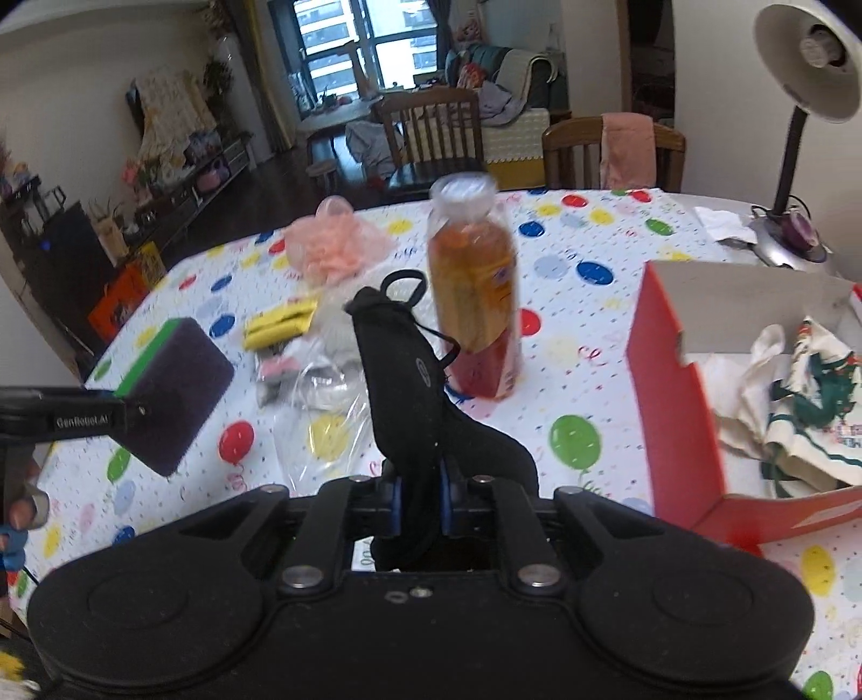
(1) Pulling a string tight with the black mask as the anchor and the sponge as the far end, which way does it stretch in the image, left or right?
Solution: left
(2) Would the horizontal pixel coordinate of the centre be smaller than that of the sponge?
Solution: no
(3) With columns numbered from the left edge, is the column shift that would bring the red box @ (674, 410) to the centre negative or positive?
Solution: negative
